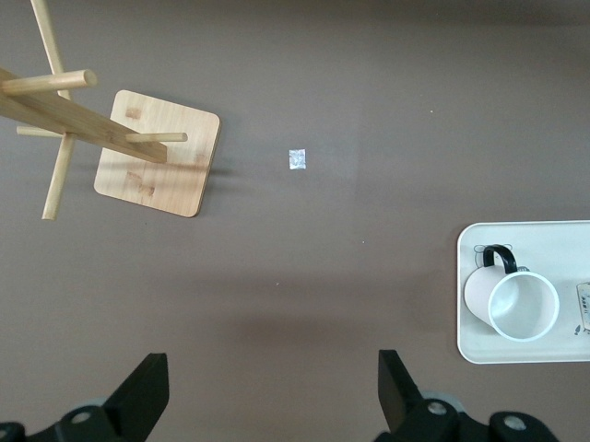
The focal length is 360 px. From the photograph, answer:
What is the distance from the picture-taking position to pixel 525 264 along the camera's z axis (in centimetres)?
55.1

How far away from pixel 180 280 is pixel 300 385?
250 millimetres

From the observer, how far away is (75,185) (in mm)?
544

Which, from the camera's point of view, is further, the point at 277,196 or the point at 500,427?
the point at 277,196

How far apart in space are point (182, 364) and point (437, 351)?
0.399 m

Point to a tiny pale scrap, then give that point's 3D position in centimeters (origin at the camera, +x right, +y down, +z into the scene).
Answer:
[297,160], at (-0.1, -9.8, 54.2)

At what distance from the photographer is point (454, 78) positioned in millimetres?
537

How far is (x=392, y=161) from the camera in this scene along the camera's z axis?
54.3cm

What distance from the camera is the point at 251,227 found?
21.52 inches

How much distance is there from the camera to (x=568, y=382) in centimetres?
56.2

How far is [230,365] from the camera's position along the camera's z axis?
55.6 cm

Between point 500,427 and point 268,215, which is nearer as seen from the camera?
point 500,427

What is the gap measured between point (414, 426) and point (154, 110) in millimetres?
543

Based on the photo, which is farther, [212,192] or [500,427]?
[212,192]

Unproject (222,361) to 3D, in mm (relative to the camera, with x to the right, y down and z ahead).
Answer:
(-118, 213, 556)

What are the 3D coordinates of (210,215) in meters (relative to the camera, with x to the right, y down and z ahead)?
(-0.133, -0.015, 0.546)

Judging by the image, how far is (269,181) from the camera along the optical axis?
54.4 centimetres

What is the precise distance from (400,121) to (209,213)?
1.056 feet
